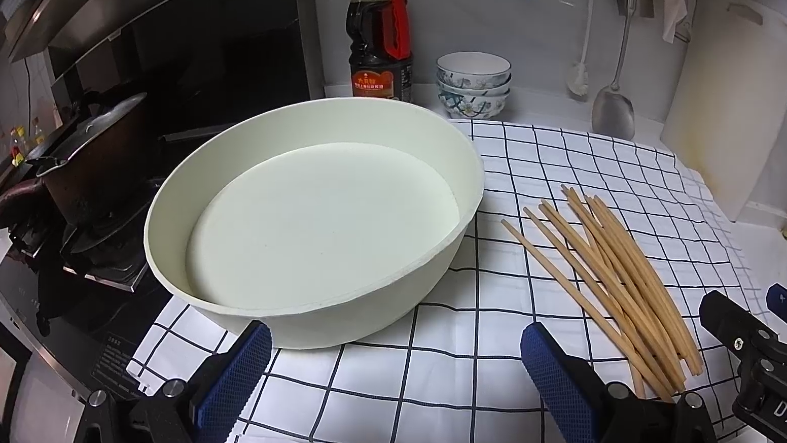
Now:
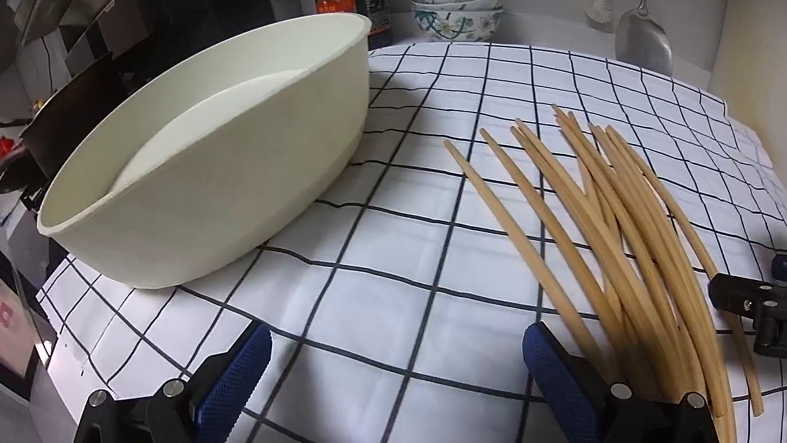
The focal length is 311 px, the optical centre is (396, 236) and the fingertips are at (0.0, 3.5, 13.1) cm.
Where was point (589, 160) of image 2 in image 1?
[590, 224]
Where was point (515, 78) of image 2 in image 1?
[527, 158]
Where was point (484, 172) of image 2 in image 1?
[534, 241]
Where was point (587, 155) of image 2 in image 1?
[587, 220]
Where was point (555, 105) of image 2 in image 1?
[559, 181]
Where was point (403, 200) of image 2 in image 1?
[497, 264]
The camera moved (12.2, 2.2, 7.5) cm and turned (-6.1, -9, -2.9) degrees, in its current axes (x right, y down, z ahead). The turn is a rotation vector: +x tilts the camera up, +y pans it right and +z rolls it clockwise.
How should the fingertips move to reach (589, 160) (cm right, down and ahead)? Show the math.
In image 1: (590, 224)
Lens distortion: too large to triangulate
Estimated depth ≈ 16.7 cm
Right of the camera ≈ 12.3 cm
Down from the camera ≈ -4.9 cm
From the fingertips = (right, down, depth) - fingertips = (12.3, -4.9, 16.7) - (0.0, 3.5, 13.1) = (12.3, -8.4, 3.6) cm
Is that point where the fingertips would close? no
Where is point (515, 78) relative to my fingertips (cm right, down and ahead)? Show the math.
In image 1: (527, 158)
Lens distortion: large, but it has little effect on this depth
Without the rotation = (527, 158) rotated by (6.1, 9, 2.9) degrees = (600, 122)
Parallax in x = 600 - 515 = 85 px
Pixels from centre = 600 - 396 = 204 px
Depth = (focal length · move right - pixels from centre · move ahead) / parallax = (311 · 12.2 - 204 · 7.5) / 85 = (3794.2 - 1530) / 85 = 2264.2 / 85 = 26.6 cm
Right of the camera ≈ 11.8 cm
Down from the camera ≈ -15.7 cm
From the fingertips = (right, down, depth) - fingertips = (11.8, -15.7, 26.6) - (0.0, 3.5, 13.1) = (11.8, -19.2, 13.5) cm
Is that point where the fingertips would close? no
